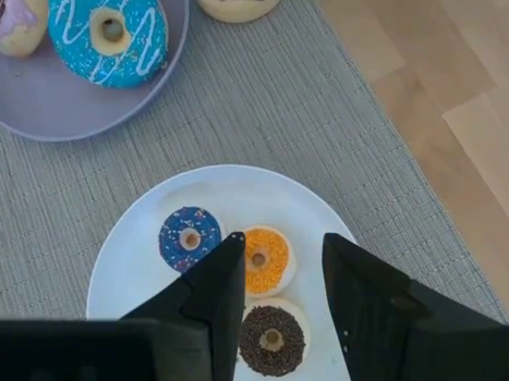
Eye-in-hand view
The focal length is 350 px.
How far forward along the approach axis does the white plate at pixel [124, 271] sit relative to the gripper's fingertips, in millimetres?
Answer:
128 millimetres.
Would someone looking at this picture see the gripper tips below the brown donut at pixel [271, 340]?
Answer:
No.
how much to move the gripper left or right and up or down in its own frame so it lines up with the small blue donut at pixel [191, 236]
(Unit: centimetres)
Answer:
Left by 5.5 centimetres; down by 5.8 centimetres.
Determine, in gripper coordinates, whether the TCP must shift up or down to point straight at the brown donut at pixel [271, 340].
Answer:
Down.
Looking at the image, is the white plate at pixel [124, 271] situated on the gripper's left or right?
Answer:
Left.
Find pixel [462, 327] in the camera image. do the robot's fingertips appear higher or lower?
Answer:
Higher.
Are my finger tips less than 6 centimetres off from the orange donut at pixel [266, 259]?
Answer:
No.
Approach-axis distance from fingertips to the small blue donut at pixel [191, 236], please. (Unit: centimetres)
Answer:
12.7 centimetres.
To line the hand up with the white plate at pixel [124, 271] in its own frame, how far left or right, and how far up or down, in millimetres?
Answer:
Left by 107 millimetres; down by 88 millimetres.
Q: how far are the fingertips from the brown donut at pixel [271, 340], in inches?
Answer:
5.3 inches.
